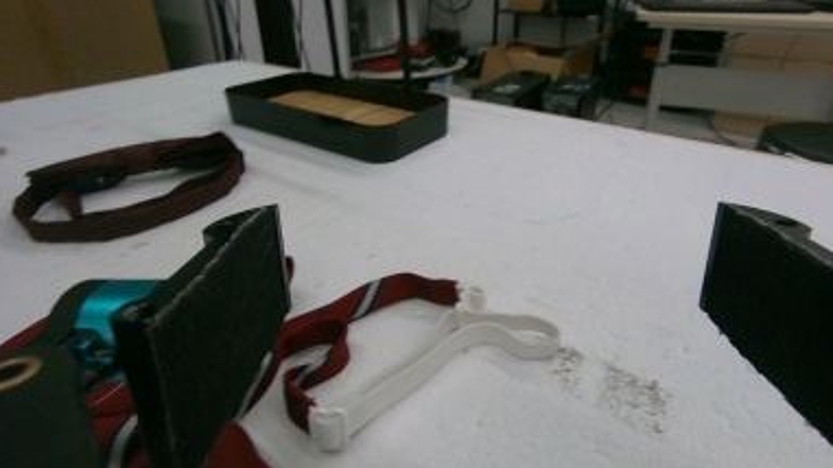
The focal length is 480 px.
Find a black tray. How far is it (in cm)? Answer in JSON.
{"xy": [368, 143], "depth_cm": 34.8}
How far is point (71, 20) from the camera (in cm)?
162.3
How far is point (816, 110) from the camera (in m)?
1.570
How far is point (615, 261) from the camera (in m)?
0.242
